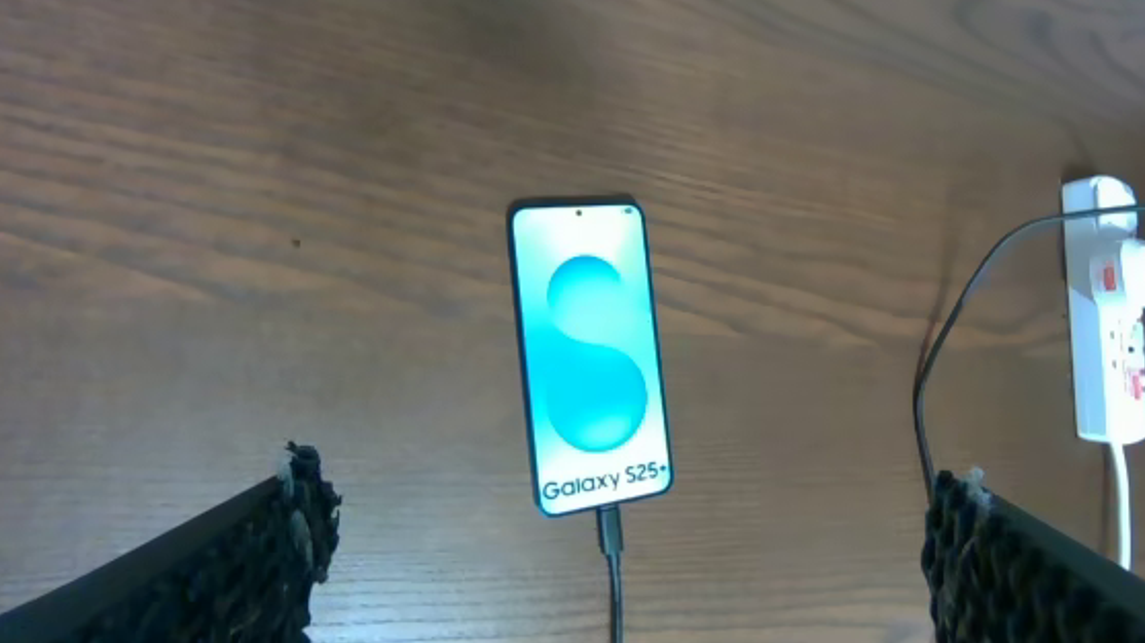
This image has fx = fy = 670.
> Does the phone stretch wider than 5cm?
Yep.
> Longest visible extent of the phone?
15.9cm.
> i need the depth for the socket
49.9cm.
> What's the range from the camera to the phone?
34.7cm.
